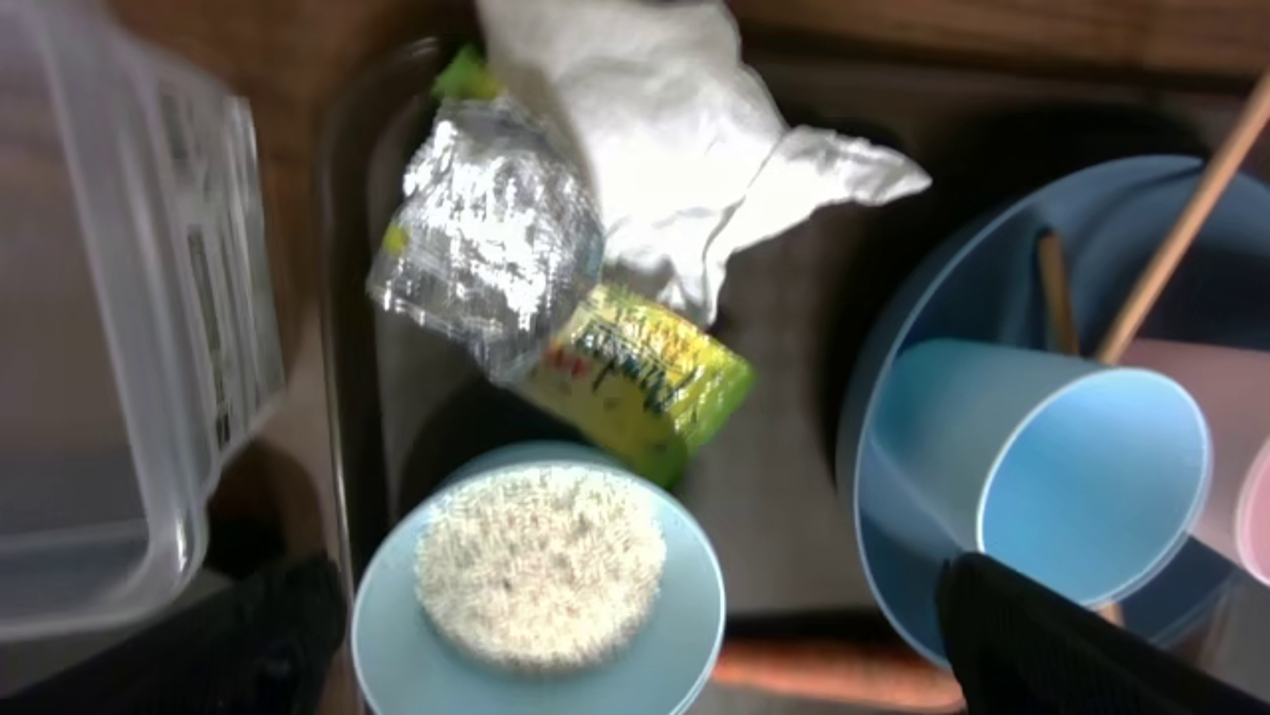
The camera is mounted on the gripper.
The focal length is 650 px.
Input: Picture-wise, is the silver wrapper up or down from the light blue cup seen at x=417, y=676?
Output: up
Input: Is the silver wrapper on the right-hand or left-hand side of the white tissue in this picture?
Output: left
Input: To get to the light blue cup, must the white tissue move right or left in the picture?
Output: left
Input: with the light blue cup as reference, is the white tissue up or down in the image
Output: up
